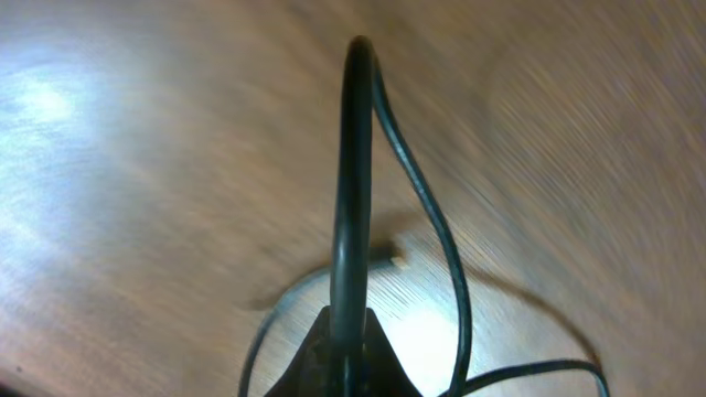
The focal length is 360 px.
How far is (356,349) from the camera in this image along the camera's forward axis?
0.068 metres

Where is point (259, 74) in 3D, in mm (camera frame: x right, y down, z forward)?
(-42, -56, 160)

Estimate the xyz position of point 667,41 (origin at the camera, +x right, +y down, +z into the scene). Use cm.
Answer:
(13.0, -6.5, 14.7)

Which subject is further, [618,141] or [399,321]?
[399,321]

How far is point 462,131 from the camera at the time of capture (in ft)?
0.543

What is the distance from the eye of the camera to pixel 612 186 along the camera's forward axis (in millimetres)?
173

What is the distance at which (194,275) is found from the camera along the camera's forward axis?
0.677 ft

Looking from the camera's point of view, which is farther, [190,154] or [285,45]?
[190,154]

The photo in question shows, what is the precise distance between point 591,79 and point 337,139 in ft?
0.377

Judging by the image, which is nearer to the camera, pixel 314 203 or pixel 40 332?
pixel 314 203

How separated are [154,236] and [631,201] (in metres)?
0.249

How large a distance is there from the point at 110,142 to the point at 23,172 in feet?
0.179

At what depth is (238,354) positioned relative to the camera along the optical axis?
23.1 centimetres

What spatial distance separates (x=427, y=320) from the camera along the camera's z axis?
0.693 ft

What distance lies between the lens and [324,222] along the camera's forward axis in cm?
18.8

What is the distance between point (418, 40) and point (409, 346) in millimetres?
173

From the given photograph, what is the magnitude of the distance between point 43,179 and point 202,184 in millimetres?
86

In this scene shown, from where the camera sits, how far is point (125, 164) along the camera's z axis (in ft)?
0.593

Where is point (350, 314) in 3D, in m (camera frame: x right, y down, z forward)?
(-0.001, 0.022, 0.069)

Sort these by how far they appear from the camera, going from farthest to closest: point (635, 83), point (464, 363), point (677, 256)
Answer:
point (464, 363) > point (677, 256) > point (635, 83)

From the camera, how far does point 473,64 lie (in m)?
0.154

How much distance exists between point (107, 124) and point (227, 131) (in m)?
0.060

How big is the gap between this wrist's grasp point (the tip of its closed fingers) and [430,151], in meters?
0.101

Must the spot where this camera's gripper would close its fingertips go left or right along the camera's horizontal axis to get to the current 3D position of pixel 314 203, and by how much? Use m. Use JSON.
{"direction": "left", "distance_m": 0.019}

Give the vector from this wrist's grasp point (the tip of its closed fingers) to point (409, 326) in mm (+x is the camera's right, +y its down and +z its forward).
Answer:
(35, 43, 118)

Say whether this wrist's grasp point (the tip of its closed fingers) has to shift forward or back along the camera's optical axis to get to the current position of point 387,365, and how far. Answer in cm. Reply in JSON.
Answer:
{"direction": "back", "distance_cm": 3.2}

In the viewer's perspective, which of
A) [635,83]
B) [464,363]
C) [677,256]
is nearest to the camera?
[635,83]
